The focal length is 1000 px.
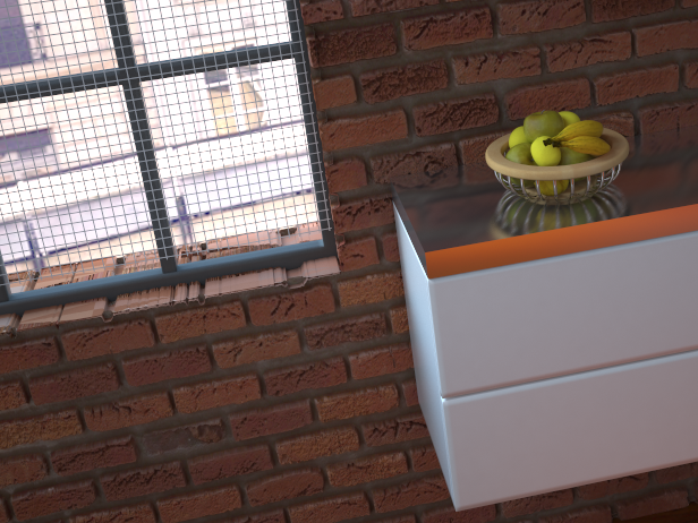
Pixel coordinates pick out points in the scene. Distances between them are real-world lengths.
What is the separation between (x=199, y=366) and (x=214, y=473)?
0.24m

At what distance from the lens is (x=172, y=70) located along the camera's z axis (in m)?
1.73

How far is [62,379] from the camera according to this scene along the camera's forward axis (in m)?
1.90

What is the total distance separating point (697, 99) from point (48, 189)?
13.7 feet

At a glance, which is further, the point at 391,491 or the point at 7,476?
the point at 391,491

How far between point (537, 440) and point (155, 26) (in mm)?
4053

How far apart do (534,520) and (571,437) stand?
571mm

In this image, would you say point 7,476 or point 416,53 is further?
point 7,476

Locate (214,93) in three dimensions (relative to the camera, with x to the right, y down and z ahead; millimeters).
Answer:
(-733, -918, 5405)

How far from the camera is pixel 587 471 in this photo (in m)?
1.70

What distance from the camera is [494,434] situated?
165 cm

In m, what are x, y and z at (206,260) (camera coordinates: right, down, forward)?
(-0.27, 0.00, 1.95)

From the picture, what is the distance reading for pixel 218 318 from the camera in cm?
188

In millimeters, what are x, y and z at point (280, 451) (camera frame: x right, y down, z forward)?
(-133, 368, 2013)

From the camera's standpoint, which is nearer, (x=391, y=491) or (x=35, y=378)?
(x=35, y=378)

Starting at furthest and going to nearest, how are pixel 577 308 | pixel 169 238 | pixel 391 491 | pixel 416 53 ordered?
1. pixel 391 491
2. pixel 169 238
3. pixel 416 53
4. pixel 577 308

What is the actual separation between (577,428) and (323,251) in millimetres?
583

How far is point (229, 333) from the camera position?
1.91m

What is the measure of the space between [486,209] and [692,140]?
1.46 feet

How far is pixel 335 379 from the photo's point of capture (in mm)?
1963

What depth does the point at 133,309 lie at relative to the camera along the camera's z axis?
1.86 metres

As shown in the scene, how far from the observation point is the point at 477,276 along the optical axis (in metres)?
1.53

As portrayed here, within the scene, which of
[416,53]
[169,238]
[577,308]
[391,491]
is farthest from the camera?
[391,491]
